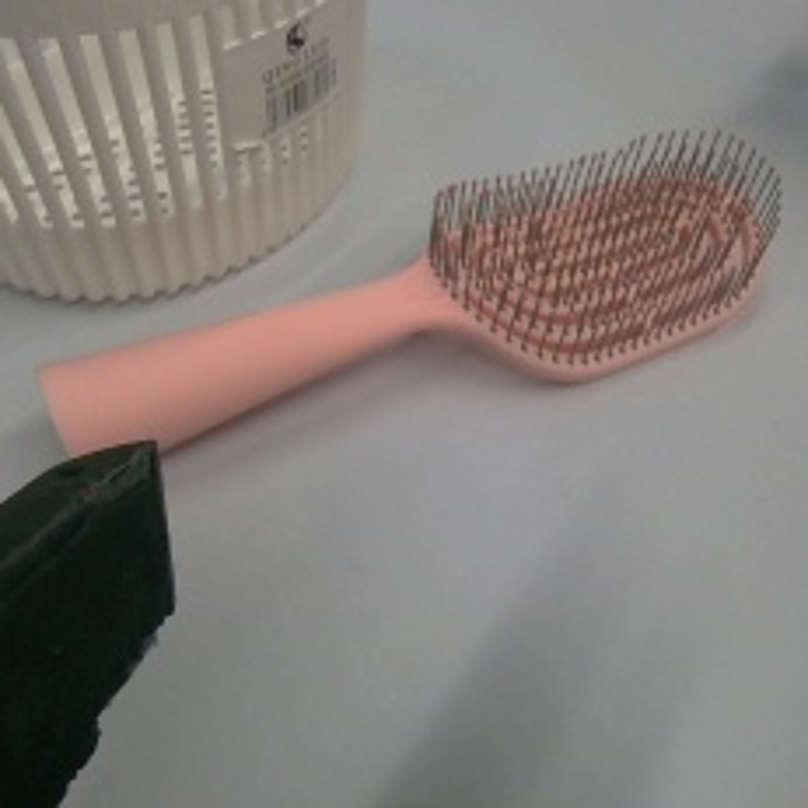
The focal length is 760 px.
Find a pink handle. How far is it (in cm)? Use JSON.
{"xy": [159, 390], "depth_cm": 18.0}
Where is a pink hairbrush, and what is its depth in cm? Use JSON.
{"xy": [592, 257], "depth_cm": 24.5}
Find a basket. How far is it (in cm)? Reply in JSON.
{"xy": [113, 138], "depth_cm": 18.9}
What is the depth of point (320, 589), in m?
0.180
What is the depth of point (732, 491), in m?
0.211
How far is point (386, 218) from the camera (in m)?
0.268
